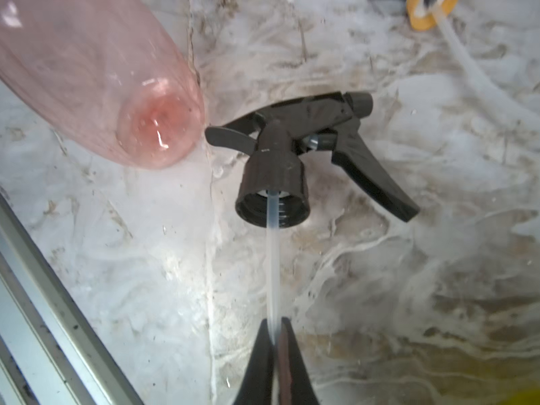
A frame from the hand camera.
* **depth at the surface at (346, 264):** 15 cm
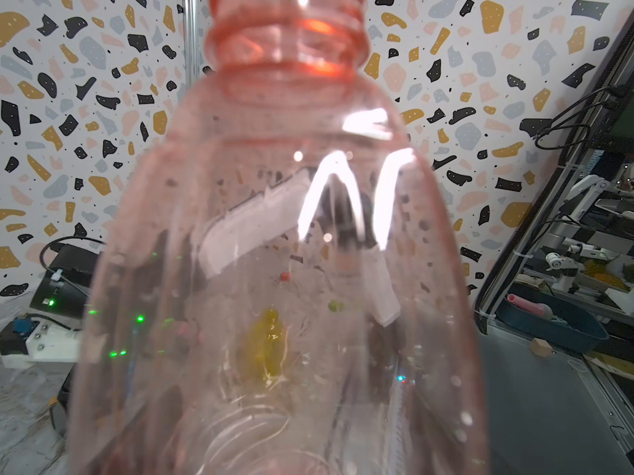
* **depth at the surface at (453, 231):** 70 cm
